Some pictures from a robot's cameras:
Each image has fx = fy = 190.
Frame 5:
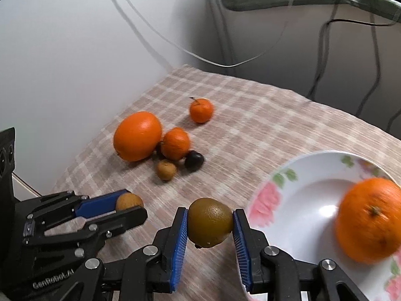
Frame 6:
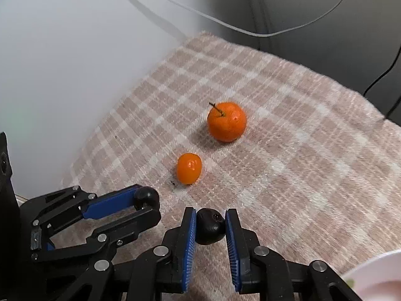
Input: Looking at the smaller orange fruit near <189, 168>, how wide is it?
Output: 2.4 cm
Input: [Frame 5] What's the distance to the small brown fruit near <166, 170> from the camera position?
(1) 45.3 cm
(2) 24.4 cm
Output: 2
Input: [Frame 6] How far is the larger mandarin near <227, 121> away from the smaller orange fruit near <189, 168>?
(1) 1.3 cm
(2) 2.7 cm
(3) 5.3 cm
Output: 3
